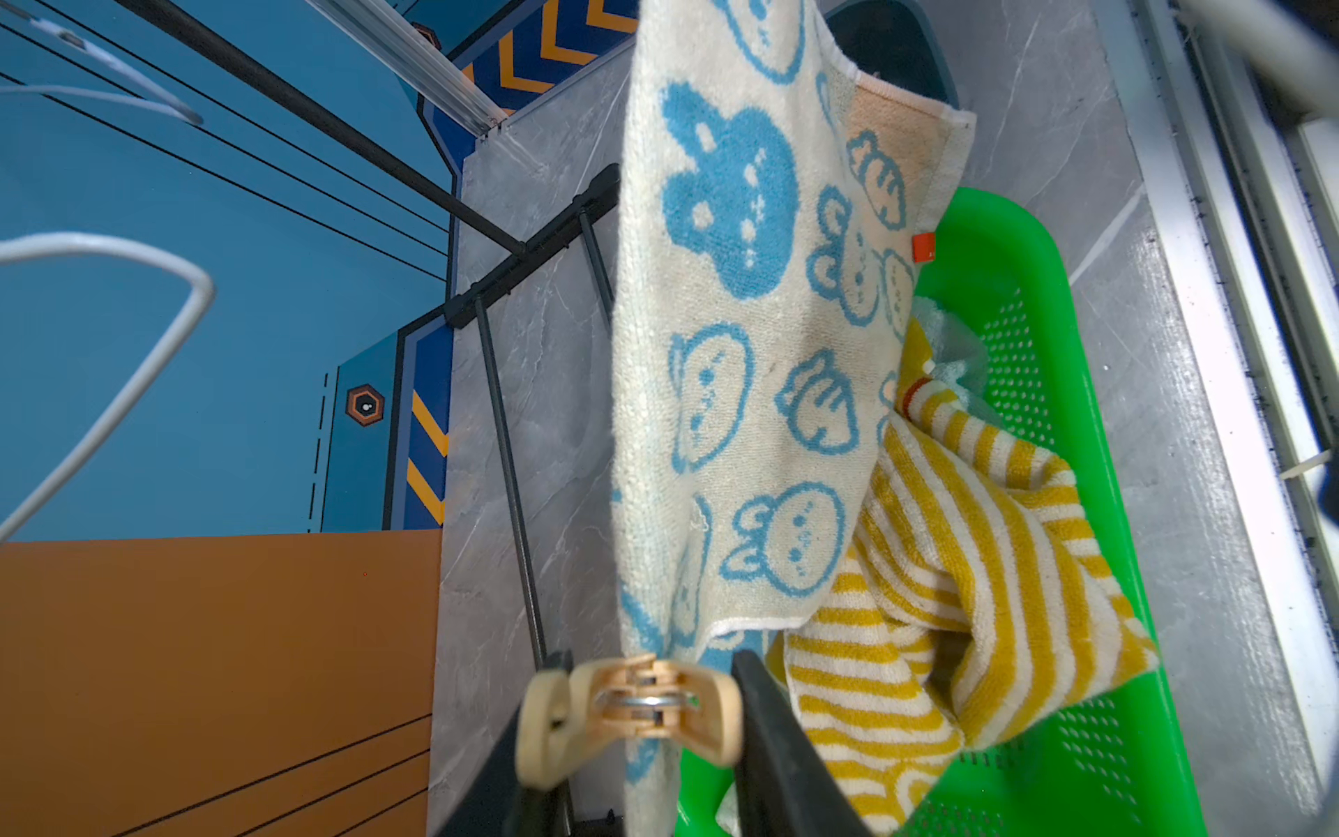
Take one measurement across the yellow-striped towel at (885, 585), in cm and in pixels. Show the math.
Physical size ≈ 16.6 cm
Edge pixels: (784, 648), (1071, 471)
Size in the image = sqrt((1071 - 784)^2 + (648 - 471)^2) = 337 px
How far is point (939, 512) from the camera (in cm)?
22.8
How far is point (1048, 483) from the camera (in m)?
0.226
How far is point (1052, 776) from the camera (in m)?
0.268
